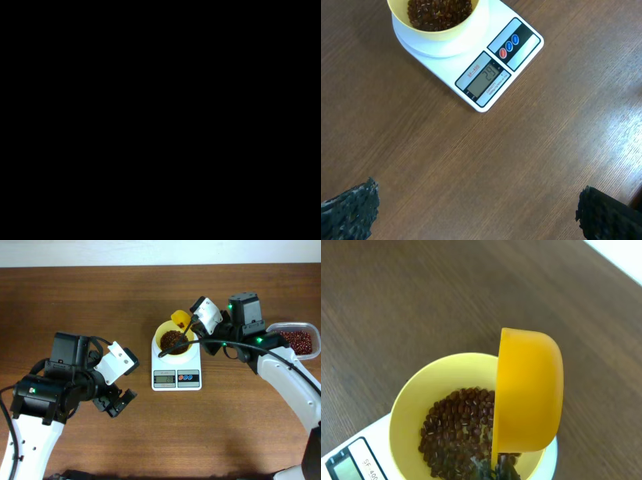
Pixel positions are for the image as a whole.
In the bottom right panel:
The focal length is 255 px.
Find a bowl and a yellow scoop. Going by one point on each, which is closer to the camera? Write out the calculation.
Bowl: at (407, 399), depth ~ 20.3 cm
Yellow scoop: at (528, 392), depth ~ 9.6 cm
Depths: 9.6 < 20.3
Closer to the camera: yellow scoop
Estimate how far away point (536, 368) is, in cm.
9.9
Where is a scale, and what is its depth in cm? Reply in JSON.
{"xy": [375, 478], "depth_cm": 22.7}
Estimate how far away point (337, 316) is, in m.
0.329
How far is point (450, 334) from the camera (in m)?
0.326
